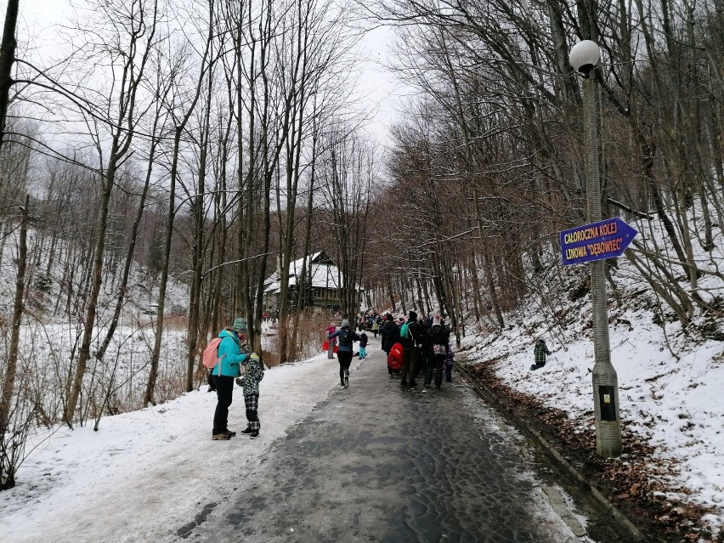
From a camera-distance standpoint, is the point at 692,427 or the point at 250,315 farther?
the point at 250,315

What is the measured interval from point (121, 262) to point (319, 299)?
2659 cm

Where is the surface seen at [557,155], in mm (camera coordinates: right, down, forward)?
(5131, -3027, 10812)

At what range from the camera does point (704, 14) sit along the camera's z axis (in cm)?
795

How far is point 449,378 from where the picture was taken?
12.3 metres

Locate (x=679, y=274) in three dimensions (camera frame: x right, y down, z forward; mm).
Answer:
(6794, 55, 8836)

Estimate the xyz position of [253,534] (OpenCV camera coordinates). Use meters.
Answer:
(-0.94, 2.29, 3.59)

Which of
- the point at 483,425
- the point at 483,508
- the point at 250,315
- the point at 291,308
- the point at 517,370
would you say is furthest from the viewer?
the point at 291,308

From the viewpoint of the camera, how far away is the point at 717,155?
597 cm

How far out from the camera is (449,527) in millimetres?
3715

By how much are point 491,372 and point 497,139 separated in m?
10.6

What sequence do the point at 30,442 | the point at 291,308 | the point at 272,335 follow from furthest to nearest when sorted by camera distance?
the point at 272,335 → the point at 291,308 → the point at 30,442

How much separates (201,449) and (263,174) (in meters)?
11.9

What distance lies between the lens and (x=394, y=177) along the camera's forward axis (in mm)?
25078

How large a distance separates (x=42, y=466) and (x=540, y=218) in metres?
9.98

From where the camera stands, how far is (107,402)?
289 inches

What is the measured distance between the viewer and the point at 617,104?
8.33m

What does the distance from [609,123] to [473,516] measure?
690 centimetres

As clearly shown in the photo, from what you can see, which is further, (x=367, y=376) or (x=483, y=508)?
(x=367, y=376)

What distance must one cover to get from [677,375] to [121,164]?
1164 centimetres

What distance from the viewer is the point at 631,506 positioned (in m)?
3.95

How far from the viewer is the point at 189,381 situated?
12062 mm

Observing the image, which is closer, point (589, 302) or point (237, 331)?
point (237, 331)
